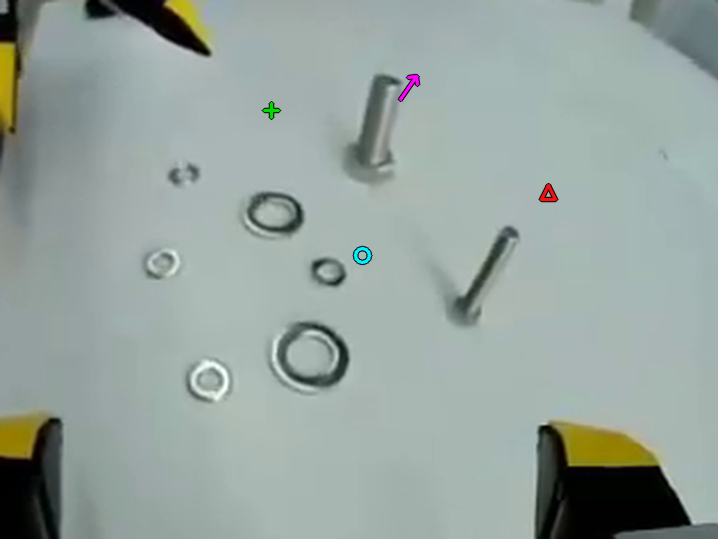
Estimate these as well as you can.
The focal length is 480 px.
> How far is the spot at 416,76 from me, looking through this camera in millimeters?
422 millimeters
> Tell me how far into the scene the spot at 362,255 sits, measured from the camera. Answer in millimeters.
264 millimeters
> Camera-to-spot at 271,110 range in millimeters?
342 millimeters
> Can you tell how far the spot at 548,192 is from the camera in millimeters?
339 millimeters
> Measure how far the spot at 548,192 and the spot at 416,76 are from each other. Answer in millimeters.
172 millimeters
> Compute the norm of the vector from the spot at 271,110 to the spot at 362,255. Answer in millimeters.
151 millimeters
